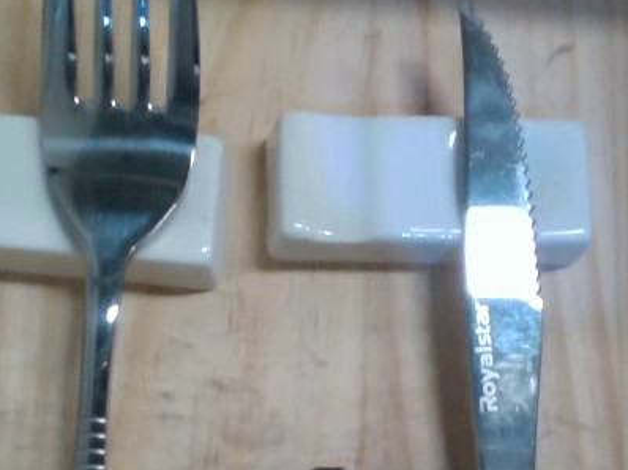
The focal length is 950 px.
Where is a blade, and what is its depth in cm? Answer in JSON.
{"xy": [500, 257], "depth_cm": 22.2}
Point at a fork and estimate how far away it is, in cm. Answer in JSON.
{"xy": [119, 160], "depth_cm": 20.8}
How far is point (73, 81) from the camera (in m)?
0.21
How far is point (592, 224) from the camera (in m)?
0.23
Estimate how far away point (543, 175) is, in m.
0.23
